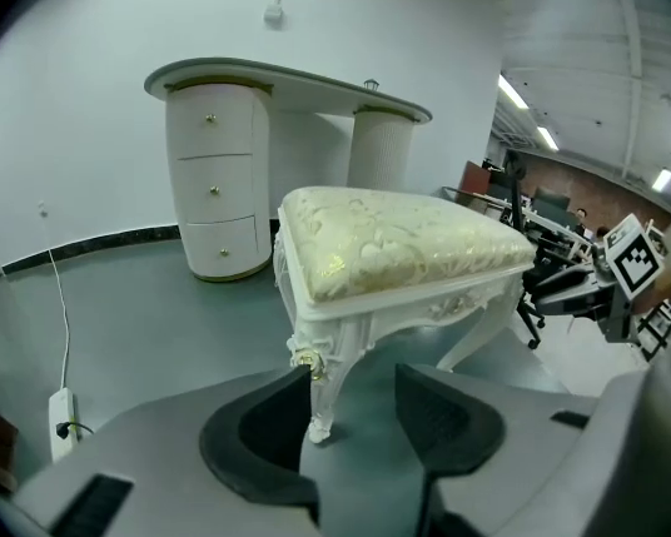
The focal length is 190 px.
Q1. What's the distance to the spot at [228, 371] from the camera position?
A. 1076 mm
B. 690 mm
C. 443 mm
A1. C.

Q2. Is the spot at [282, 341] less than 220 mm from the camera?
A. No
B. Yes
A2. A.

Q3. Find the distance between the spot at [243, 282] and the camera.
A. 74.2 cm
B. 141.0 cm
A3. A.

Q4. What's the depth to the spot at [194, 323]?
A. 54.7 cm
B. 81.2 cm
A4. A.

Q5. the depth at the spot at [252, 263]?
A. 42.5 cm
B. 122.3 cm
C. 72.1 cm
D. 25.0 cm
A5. C.

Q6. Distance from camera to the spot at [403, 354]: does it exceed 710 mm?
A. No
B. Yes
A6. A.

